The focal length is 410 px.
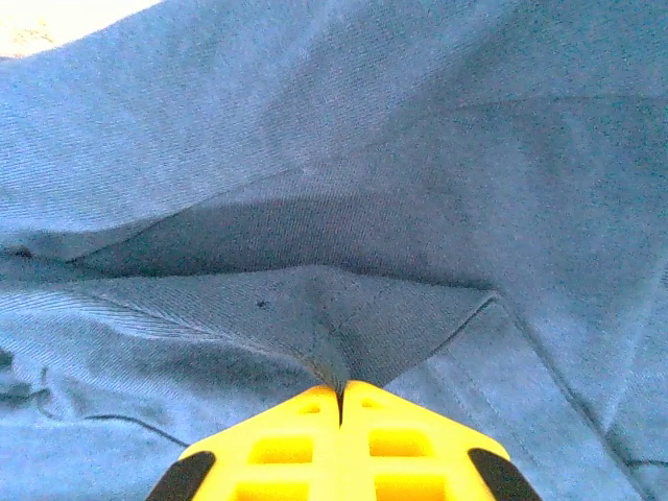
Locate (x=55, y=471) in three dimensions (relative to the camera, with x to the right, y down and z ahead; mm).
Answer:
(-102, 80, 147)

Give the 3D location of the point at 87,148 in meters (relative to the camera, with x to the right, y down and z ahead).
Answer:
(-0.062, -0.026, 0.102)

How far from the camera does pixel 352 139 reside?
107mm

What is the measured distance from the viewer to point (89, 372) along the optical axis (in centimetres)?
12.1

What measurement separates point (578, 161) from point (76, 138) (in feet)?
0.428

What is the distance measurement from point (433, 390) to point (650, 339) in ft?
0.211

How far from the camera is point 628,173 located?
0.357 ft

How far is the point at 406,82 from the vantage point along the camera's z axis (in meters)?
0.101

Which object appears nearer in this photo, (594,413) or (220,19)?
(220,19)

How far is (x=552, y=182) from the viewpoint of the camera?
0.362 feet

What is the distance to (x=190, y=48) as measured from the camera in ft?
0.325

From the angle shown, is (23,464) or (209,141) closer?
(209,141)

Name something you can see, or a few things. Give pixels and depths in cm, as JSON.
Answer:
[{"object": "cloth", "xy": [313, 157], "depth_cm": 10.9}]

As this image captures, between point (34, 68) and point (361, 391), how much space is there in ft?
0.359

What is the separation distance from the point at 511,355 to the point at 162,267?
106 millimetres

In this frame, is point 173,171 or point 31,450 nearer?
point 173,171

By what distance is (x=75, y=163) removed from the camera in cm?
10.2

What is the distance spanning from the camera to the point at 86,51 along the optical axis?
0.325 ft
